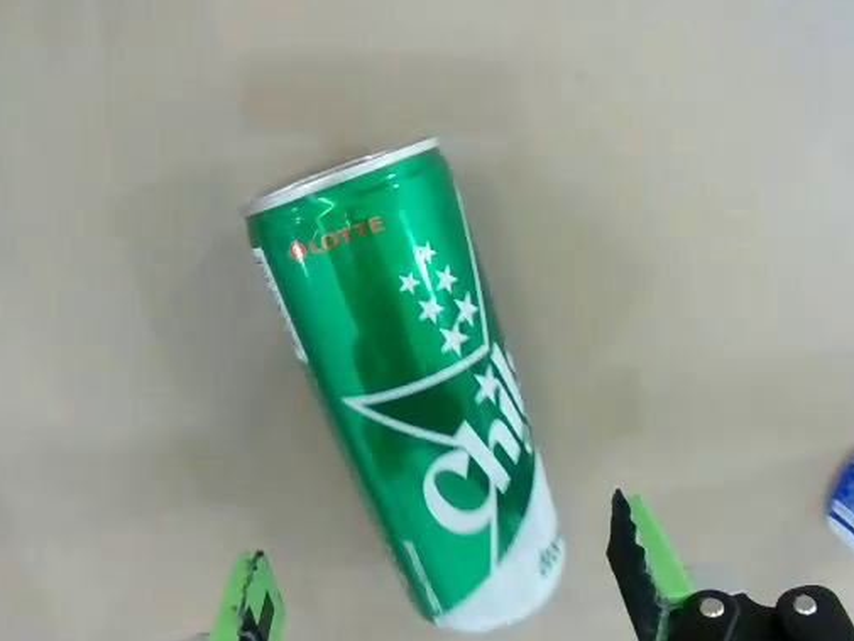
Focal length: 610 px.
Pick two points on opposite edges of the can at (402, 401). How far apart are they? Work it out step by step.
Physical size ~ 4.7 cm
Opposite edges: (333, 426), (512, 363)
Size in pixels = sqrt((512 - 333)**2 + (426 - 363)**2) = 190 px
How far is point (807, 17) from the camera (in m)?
0.162
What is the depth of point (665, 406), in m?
0.207
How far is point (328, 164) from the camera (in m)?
0.166
